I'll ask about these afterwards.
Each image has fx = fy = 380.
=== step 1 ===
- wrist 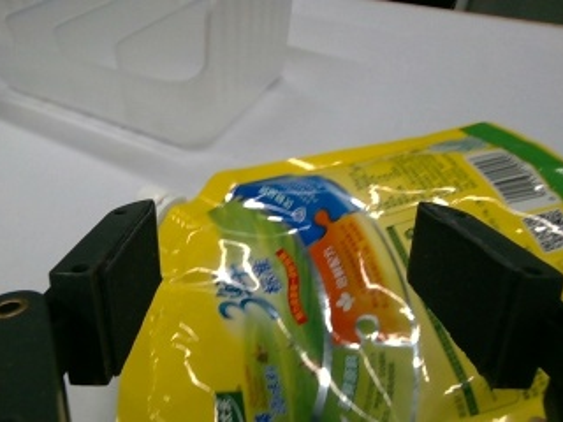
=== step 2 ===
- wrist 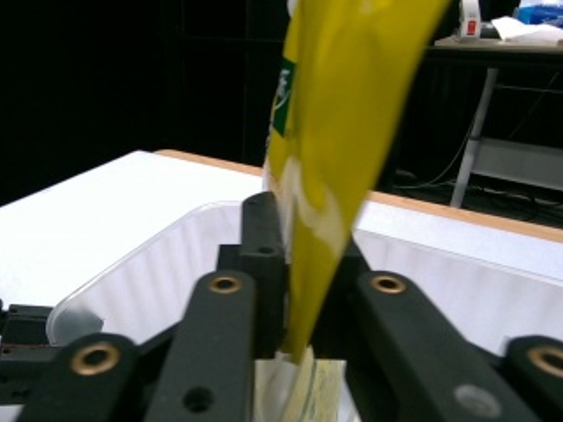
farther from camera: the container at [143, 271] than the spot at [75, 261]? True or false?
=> false
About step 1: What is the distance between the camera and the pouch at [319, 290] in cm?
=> 15.8
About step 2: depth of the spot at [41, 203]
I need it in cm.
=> 42.4
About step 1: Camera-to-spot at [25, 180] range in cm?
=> 22.8
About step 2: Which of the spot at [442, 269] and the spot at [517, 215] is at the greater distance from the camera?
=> spot at [517, 215]
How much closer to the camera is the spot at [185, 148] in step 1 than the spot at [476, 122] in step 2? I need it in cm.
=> 119.7
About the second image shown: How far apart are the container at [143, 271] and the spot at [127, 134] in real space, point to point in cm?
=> 133.9
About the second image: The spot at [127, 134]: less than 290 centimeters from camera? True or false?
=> true
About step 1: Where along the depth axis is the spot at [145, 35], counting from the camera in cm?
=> 28.0
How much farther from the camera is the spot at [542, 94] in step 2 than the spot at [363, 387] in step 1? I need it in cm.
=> 126.8
